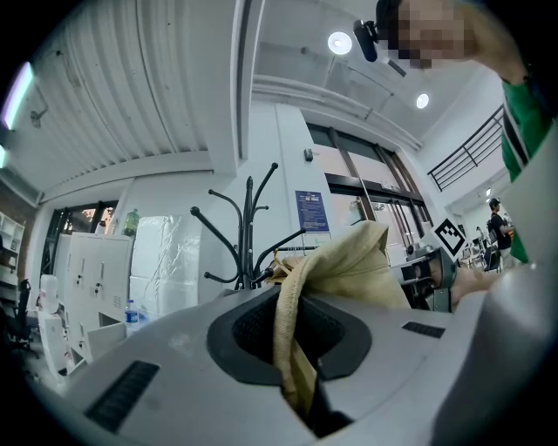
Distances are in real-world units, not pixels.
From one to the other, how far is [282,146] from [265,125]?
57.7 cm

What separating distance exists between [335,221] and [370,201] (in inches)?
52.85

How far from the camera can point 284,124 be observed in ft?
6.232

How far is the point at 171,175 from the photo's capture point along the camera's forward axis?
3.802 ft

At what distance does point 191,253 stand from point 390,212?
2976 millimetres

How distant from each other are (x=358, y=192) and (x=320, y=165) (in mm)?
973

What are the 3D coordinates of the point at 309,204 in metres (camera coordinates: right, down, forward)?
(0.294, -0.187, 1.323)

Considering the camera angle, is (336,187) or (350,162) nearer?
(336,187)

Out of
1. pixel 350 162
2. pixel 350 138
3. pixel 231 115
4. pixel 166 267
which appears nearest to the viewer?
pixel 166 267

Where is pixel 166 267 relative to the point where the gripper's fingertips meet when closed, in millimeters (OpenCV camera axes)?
(-553, 162, 377)

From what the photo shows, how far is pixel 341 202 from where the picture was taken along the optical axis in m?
1.936

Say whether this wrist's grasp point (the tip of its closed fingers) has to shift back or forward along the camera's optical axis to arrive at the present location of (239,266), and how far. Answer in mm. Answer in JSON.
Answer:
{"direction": "forward", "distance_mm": 254}

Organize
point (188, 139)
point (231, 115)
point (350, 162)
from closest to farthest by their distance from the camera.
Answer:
point (231, 115), point (188, 139), point (350, 162)

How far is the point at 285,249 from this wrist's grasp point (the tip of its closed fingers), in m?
0.800

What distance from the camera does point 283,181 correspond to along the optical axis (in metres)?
1.385

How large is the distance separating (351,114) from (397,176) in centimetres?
205.9

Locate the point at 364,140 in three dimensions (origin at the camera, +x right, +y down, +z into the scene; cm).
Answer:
(249.0, -244.6, 316.3)

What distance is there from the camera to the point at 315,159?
1635mm

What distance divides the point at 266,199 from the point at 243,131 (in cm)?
71.5

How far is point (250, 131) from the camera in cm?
166.4

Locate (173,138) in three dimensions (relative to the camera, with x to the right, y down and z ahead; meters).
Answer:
(-1.098, -0.867, 0.985)

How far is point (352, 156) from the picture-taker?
2593 mm

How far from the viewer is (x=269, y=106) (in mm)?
2120

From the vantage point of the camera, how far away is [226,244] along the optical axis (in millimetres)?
337

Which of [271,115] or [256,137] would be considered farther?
[271,115]

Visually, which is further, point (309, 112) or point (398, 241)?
point (309, 112)

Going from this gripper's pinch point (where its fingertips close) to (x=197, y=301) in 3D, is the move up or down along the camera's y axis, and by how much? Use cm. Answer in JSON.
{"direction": "down", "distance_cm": 29.1}
